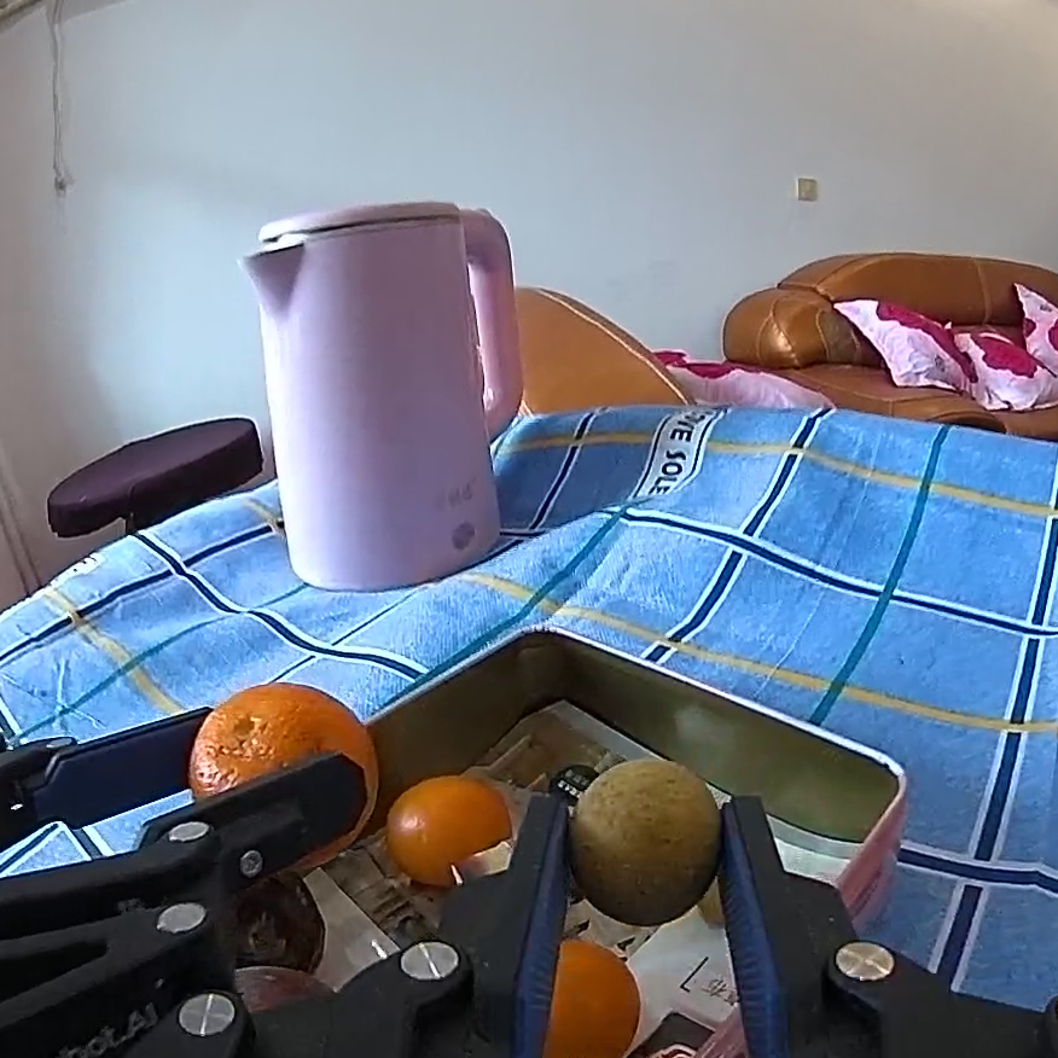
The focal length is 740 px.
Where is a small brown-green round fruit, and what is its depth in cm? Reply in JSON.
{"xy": [644, 838], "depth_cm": 10.8}
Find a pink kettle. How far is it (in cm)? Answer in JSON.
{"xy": [383, 304], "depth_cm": 34.0}
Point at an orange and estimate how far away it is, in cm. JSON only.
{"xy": [443, 821], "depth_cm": 20.5}
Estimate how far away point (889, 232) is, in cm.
253.9
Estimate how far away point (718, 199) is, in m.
2.24
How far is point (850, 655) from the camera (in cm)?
31.7
